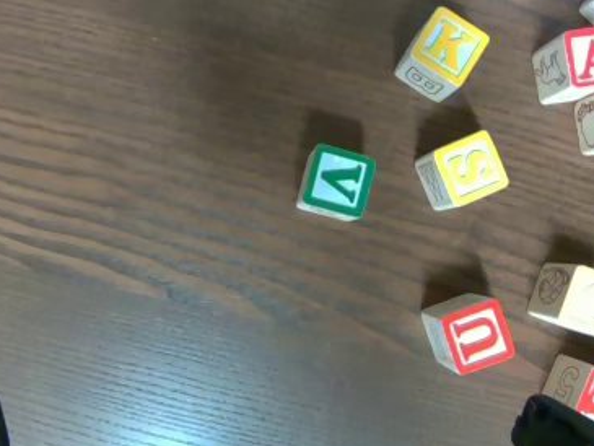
If a pointer moved straight across the picture from left to right, would it pass the green-edged wooden cube near (340, 171) before the yellow block near (449, 46)?
Answer: yes
In 'from the camera, the green-edged wooden cube near (340, 171) is on the ___ of the yellow block near (449, 46)', which option is incorrect, left or right?
Answer: right
